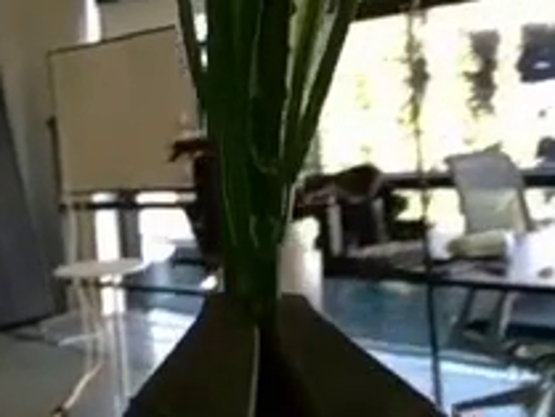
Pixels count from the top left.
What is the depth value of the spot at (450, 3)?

383 cm

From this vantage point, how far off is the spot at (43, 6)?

414 cm

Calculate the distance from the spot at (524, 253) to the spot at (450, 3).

166 cm

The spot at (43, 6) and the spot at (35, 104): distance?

50 cm

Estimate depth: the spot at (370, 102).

399 cm

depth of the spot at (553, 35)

365 cm

